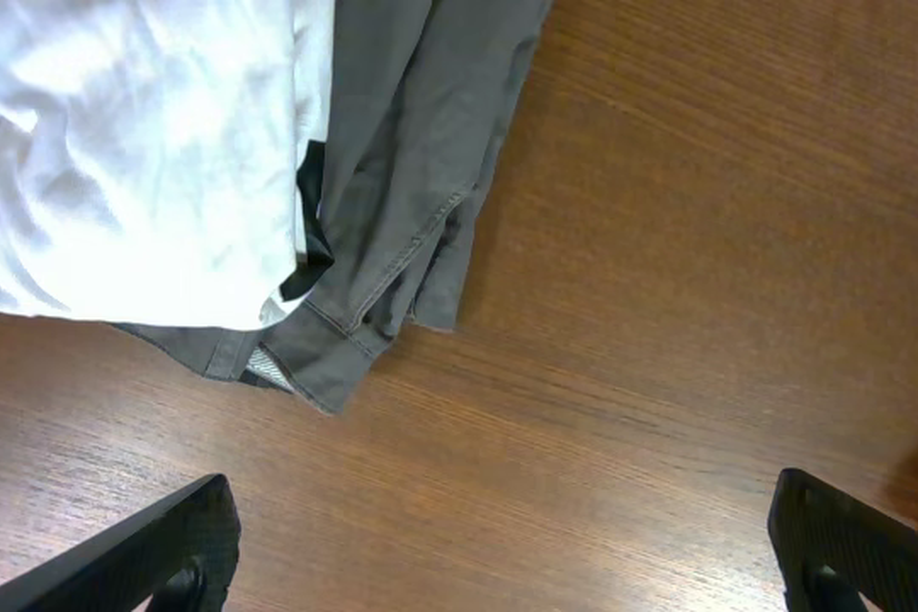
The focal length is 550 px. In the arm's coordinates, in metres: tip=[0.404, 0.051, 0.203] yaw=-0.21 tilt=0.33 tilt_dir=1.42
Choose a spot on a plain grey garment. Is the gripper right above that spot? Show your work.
Plain grey garment: at (432, 58)
Going straight down, the gripper lands at: (515, 319)
Offset right in the picture ≈ -0.038 m
Offset up in the picture ≈ 0.124 m
Picture right, in the arm's axes = (cos(yaw), sin(yaw)) = (cos(-0.21), sin(-0.21)) = (0.978, -0.208)
Picture up, in the arm's axes = (-sin(yaw), cos(yaw)) = (0.208, 0.978)
Move = offset right · picture right + offset up · picture up = -0.038 · (0.978, -0.208) + 0.124 · (0.208, 0.978) = (-0.011, 0.129) m
Goal = tip + move = (0.404, 0.051) + (-0.011, 0.129) = (0.393, 0.180) m
Distance to move = √((-0.011)² + 0.129²) = 0.129 m
Lined up (within 0.02 m)? 0.129 ≥ 0.02, so no
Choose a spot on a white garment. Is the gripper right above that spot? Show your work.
White garment: at (145, 102)
Going straight down, the gripper lands at: (515, 319)
Offset right in the picture ≈ -0.137 m
Offset up in the picture ≈ 0.095 m
Picture right, in the arm's axes = (cos(yaw), sin(yaw)) = (cos(-0.21), sin(-0.21)) = (0.978, -0.208)
Picture up, in the arm's axes = (-sin(yaw), cos(yaw)) = (0.208, 0.978)
Move = offset right · picture right + offset up · picture up = -0.137 · (0.978, -0.208) + 0.095 · (0.208, 0.978) = (-0.114, 0.121) m
Goal = tip + move = (0.404, 0.051) + (-0.114, 0.121) = (0.290, 0.172) m
Distance to move = √((-0.114)² + 0.121²) = 0.166 m
Lined up (within 0.02 m)? 0.166 ≥ 0.02, so no
